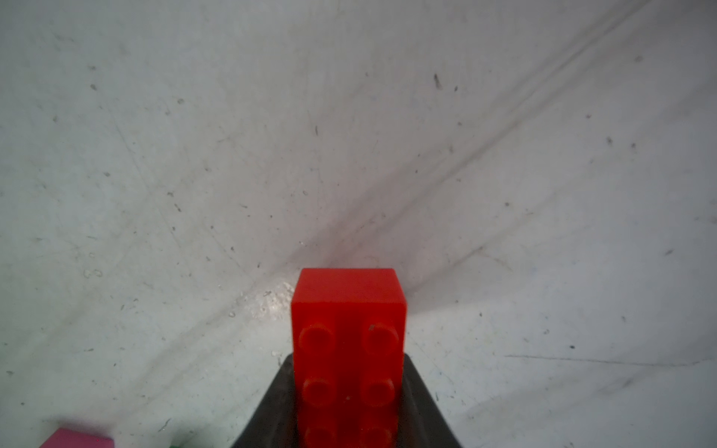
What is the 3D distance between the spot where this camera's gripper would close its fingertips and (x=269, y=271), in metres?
0.049

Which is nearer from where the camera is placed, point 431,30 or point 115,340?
point 431,30

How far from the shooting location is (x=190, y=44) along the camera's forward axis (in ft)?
0.273

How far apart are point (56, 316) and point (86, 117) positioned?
9.2 cm

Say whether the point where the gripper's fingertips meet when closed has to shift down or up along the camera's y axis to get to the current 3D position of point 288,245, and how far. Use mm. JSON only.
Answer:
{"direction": "up", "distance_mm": 42}

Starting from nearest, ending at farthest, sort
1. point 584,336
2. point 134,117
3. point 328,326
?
point 328,326
point 134,117
point 584,336

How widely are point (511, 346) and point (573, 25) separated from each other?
0.115 meters

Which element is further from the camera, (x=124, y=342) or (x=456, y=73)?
(x=124, y=342)

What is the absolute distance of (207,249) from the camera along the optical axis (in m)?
0.105

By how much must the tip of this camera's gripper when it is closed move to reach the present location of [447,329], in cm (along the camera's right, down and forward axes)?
(4.3, -0.6, 1.7)

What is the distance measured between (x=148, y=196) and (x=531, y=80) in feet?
0.476

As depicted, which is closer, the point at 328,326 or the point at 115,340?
the point at 328,326

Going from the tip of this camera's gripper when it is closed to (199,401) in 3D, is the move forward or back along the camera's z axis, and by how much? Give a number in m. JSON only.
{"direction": "forward", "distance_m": 0.036}

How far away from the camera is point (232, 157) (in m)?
0.094

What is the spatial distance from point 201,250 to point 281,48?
3.11 inches

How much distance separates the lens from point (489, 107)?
8.6cm

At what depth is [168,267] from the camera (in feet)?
0.356

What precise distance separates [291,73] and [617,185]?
123mm

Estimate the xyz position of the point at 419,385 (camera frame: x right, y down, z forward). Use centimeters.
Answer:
(2.1, 4.5, 7.5)

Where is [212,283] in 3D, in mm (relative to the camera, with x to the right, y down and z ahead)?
(-60, 25, 110)

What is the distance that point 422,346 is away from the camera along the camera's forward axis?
116mm

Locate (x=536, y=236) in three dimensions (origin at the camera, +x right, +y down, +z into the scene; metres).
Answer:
(0.074, 0.005, 0.098)

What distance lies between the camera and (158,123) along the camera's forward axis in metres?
0.091

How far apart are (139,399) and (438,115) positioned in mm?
192

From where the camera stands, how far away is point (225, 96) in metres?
0.088

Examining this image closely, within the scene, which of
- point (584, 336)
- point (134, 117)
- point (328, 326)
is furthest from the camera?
point (584, 336)

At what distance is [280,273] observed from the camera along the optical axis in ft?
0.352
